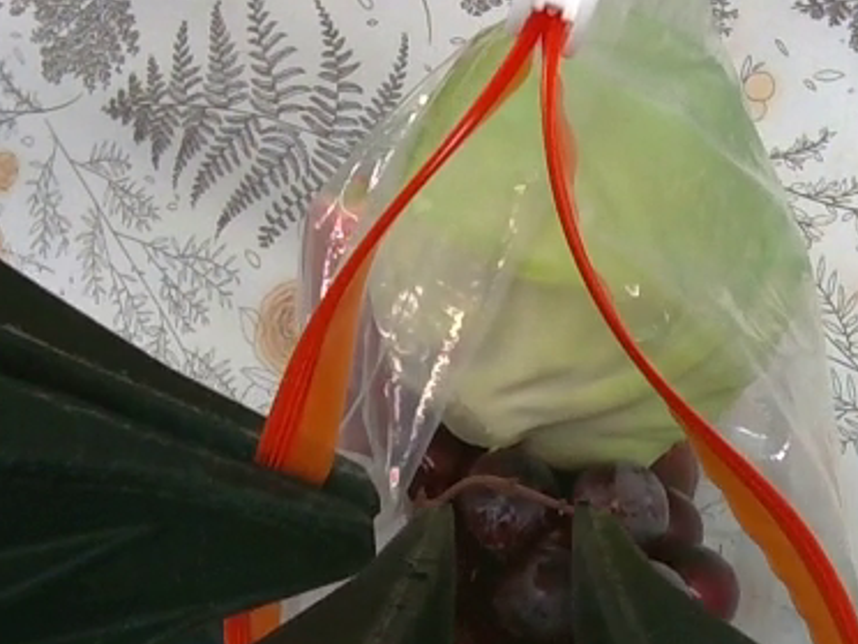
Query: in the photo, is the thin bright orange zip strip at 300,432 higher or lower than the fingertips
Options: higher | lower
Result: higher
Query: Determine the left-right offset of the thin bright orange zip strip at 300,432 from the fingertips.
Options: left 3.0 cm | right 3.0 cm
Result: left 3.0 cm
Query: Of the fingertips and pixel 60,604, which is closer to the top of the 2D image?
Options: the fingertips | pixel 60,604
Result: the fingertips
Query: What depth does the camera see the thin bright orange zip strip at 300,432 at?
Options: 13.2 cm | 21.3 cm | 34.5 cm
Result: 13.2 cm
